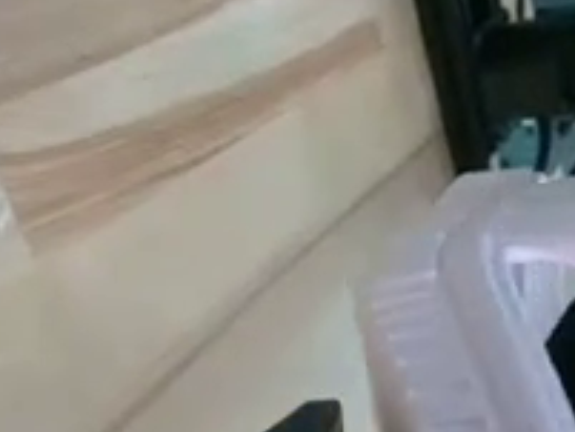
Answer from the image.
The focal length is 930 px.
Looking at this photo, what's the depth of pixel column 476, row 92? Tell me briefly.
Maybe 0.498m.

Can you tell how far pixel column 550, row 52 is from the camera? Tell me briefly.
About 0.476m.

How far into the scene is pixel column 127, row 379, counting from the camera? Tell me briefly.
It's roughly 0.299m from the lens.

What distance is pixel column 250, row 413 from the camera at? Tell me briefly.
It's about 0.347m away.

How far into the scene is pixel column 516, row 430, counting from the camera? Tell me briefly.
Maybe 0.110m.

As seen in the photo, which lies farther from the camera: pixel column 413, row 41 or pixel column 553, row 410? Tell me briefly.
Looks like pixel column 413, row 41.

